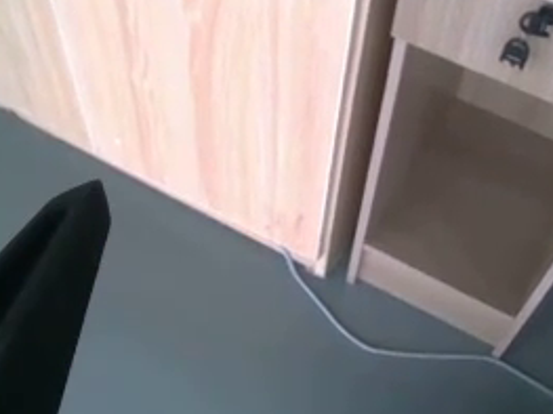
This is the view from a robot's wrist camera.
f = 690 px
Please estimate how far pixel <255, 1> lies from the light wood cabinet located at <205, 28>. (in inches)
3.9 inches
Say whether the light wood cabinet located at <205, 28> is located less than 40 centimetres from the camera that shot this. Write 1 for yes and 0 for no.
0
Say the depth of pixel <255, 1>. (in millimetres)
779 millimetres
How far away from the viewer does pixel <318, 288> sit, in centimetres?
119.2 centimetres
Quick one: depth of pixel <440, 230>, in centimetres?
111.7 centimetres
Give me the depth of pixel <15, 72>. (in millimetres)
1167 millimetres
